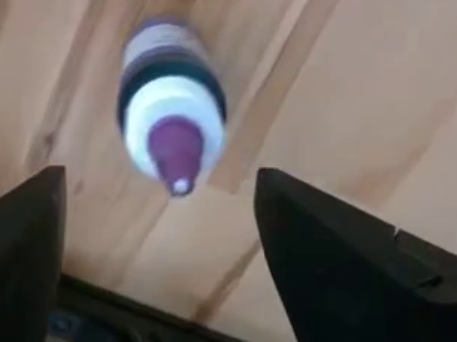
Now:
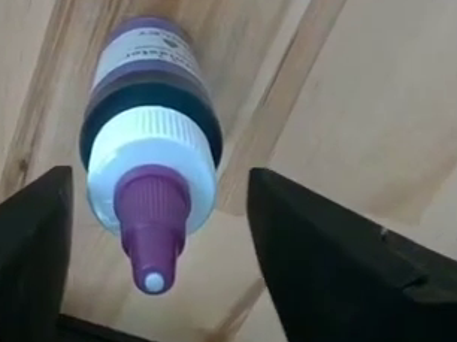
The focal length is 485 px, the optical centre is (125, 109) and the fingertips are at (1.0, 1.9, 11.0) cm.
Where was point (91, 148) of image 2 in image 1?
[124, 115]
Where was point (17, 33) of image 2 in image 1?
[55, 24]
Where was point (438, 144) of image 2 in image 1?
[409, 132]
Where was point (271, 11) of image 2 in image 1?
[271, 14]
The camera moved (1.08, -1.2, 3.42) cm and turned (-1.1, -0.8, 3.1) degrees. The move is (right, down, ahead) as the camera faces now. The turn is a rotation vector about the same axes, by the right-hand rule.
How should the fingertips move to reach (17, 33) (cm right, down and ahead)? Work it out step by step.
In image 1: (55, 24)
Lens distortion: small
Without the rotation = (55, 24) rotated by (1.1, 0.8, -3.1) degrees = (57, 18)
Disparity in x = 57 - 17 = 40 px
Pixels from centre = 57 - 125 = -68 px
Depth = (focal length · move right - pixels from centre · move ahead) / disparity = (485 · 1.08 - (-68) · 3.42) / 40 = (523.8 - (-232.56)) / 40 = 756.36 / 40 = 18.9 cm
Right of the camera = (x - centre x) · depth / focal length = (17 - 125) · 18.9 / 485 = -4.2 cm
Down from the camera = (y - centre y) · depth / focal length = (33 - 109) · 18.9 / 485 = -3.0 cm
From the fingertips = (right, down, depth) - fingertips = (-4.2, -3.0, 18.9) - (1.0, 1.9, 11.0) = (-5.2, -4.9, 7.9) cm
Between the fingers? no
